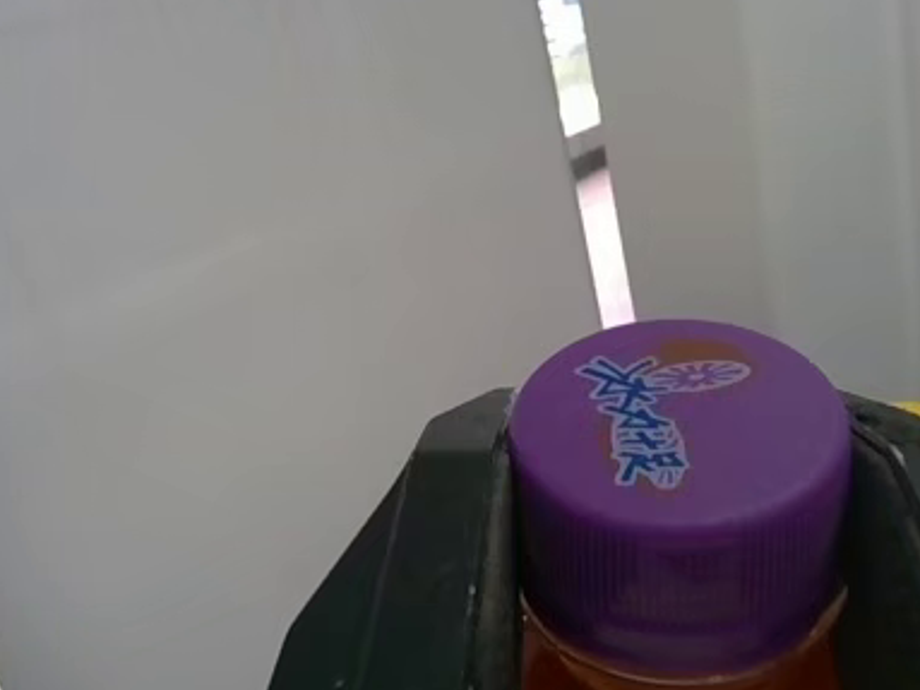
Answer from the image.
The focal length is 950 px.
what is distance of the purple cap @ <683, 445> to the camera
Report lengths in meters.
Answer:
Approximately 0.082 m.
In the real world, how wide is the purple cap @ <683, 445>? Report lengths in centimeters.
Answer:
Approximately 2.8 cm.
